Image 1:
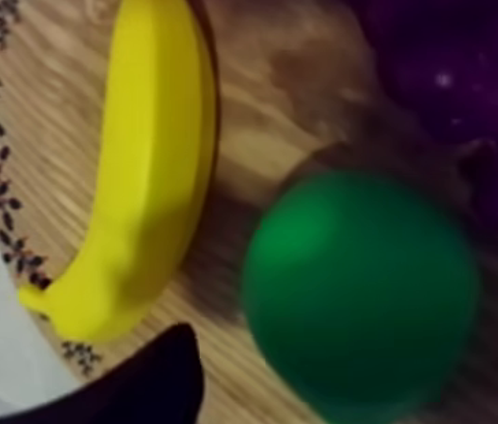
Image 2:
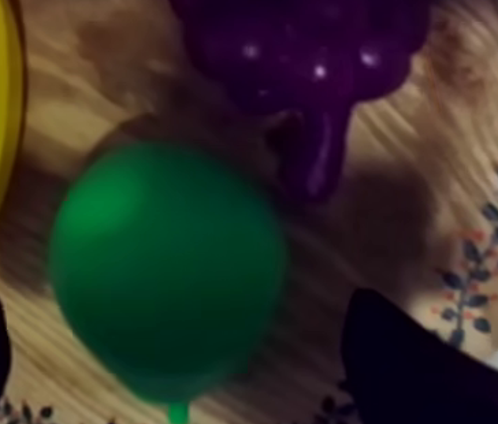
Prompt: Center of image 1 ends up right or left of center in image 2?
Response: left

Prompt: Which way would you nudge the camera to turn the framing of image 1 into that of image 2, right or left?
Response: right

